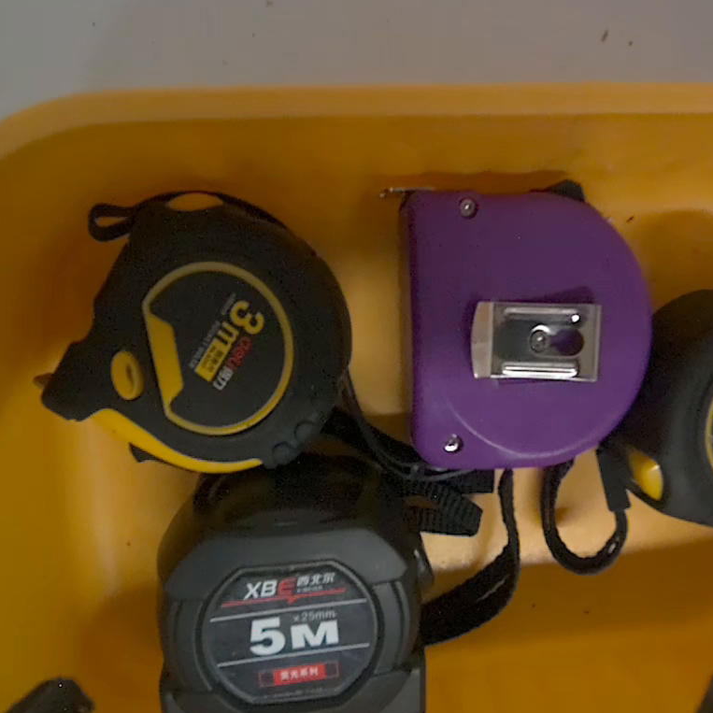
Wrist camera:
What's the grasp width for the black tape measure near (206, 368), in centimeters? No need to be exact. 6 centimeters
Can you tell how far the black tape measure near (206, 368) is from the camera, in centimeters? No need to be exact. 15 centimeters
